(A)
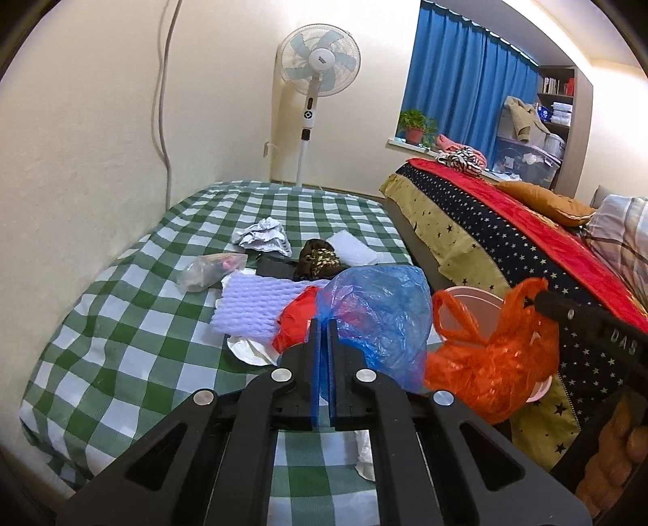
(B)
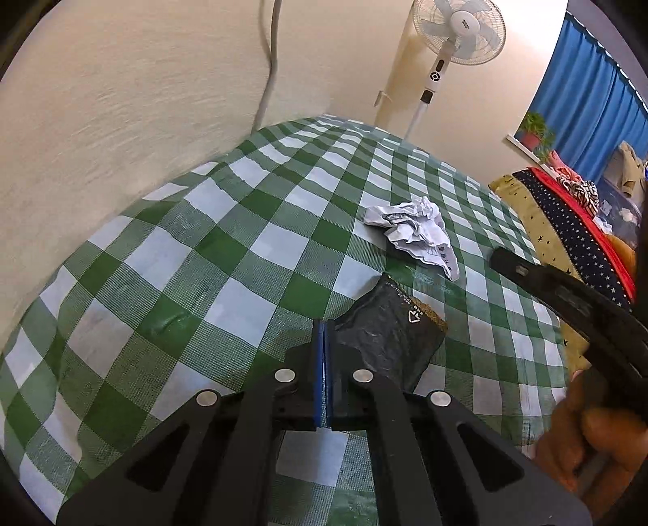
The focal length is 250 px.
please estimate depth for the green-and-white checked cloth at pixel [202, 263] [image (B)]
roughly 13.3 centimetres

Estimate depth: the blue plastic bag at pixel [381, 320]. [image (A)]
roughly 12.3 centimetres

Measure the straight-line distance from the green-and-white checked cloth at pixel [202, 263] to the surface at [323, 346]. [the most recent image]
roughly 8.5 centimetres

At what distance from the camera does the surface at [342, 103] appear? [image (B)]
roughly 54.6 centimetres

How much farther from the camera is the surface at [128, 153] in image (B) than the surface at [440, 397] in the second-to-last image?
6.3 centimetres

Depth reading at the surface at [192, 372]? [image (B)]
roughly 9.9 centimetres

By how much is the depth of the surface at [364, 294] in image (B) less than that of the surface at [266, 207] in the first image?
37.4 centimetres

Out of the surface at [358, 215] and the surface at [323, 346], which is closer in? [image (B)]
the surface at [323, 346]

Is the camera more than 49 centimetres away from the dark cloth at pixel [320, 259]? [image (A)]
no

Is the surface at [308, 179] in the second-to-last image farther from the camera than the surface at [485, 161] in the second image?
yes

